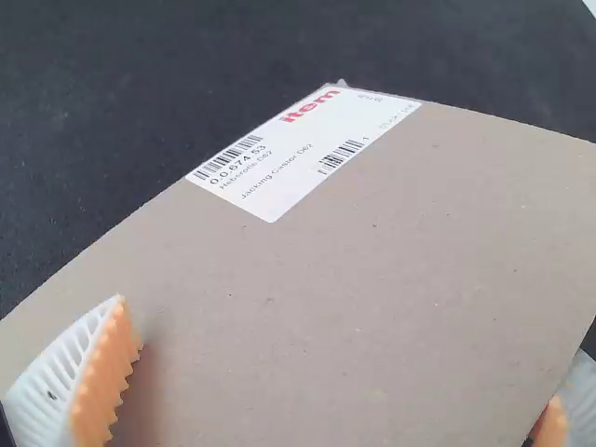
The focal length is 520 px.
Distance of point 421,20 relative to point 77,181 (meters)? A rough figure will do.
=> 0.28 m.
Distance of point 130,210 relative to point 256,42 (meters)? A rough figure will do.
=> 0.14 m.
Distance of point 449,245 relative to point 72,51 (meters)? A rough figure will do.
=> 0.24 m.
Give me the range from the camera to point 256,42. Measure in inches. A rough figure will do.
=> 12 in.
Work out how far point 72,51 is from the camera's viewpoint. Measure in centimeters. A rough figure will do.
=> 25 cm.
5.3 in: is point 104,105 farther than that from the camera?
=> Yes.
